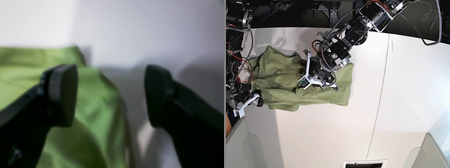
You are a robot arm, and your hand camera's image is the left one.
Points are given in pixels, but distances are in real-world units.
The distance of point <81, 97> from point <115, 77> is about 4.6cm.
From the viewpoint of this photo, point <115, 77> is 17.5cm away.
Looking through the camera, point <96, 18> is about 18.6cm away.
